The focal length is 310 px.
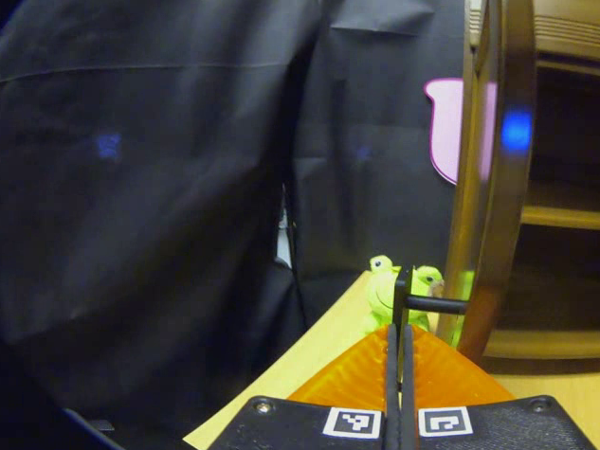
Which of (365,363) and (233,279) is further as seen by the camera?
(233,279)

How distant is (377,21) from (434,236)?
0.65m

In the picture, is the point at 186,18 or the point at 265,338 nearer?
the point at 186,18

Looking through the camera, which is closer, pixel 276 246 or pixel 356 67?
pixel 356 67

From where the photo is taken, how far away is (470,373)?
84mm

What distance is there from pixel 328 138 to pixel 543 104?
0.49 m

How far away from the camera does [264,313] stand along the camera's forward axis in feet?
2.52

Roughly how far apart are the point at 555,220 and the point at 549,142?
0.33 meters

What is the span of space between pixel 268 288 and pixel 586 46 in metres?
0.83

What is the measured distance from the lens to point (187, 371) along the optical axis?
577mm

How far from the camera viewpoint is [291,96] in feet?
1.93

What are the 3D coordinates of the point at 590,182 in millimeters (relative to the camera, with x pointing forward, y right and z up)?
(421, 614, 88)

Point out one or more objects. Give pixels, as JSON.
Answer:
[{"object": "green toy", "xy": [388, 289]}]

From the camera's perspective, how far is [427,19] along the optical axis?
52.9 centimetres

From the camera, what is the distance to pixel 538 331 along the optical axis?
399mm

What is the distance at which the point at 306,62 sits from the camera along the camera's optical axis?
58.9cm

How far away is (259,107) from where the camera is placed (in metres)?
0.53

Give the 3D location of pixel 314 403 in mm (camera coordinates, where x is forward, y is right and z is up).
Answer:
(81, -1, -63)
